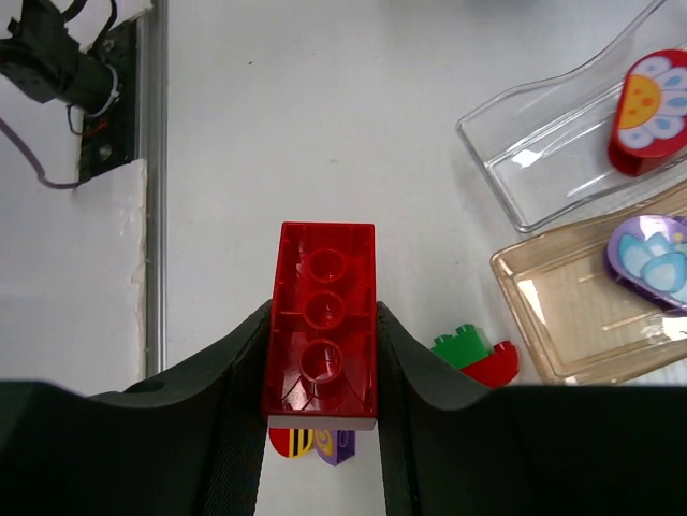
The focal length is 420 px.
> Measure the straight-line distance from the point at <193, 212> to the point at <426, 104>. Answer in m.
About 0.251m
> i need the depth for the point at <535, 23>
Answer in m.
About 0.304m
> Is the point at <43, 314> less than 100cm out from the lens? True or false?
True
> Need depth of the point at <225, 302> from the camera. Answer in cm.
About 39.2cm
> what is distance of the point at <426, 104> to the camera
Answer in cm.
About 33.2cm
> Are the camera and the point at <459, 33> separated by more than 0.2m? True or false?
True
